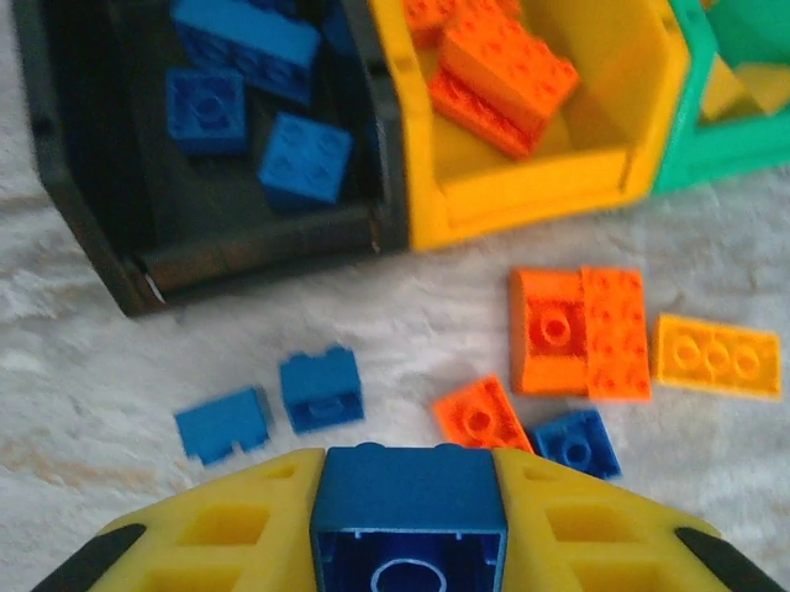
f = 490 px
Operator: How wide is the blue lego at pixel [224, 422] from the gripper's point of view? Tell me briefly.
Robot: Around 1.9cm across.
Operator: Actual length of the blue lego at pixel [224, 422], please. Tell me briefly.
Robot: 3.2cm or so.
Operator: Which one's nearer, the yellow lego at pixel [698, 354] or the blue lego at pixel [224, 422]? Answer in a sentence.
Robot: Pretty sure it's the blue lego.
